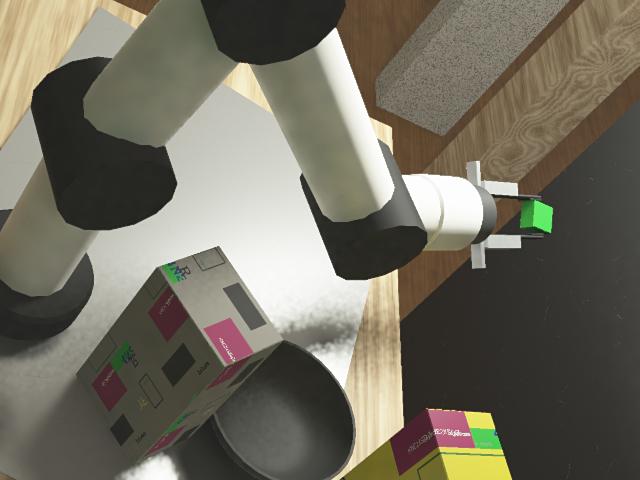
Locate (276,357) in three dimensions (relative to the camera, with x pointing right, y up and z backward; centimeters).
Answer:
(-4.1, -11.1, -106.5)

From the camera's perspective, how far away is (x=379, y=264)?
1.03m

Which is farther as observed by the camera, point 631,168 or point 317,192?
point 631,168

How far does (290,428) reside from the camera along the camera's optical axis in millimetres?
1051

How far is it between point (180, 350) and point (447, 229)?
1.051 ft

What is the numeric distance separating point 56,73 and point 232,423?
1.182 ft

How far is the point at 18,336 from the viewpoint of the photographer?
0.95 meters

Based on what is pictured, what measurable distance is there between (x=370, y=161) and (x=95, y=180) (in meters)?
0.23

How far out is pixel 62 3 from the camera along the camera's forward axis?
4.059 ft

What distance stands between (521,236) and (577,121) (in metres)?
1.52

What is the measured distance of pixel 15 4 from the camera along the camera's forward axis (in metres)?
1.20

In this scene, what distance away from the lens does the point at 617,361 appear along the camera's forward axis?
4.141 feet

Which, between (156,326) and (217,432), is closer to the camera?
(156,326)

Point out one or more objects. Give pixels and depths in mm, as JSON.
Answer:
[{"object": "bowl", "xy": [288, 419], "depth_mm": 1056}]

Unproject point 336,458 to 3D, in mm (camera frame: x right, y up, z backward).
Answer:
(15, -200, -1028)

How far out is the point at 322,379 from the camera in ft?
3.51

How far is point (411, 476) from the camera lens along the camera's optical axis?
90.4cm
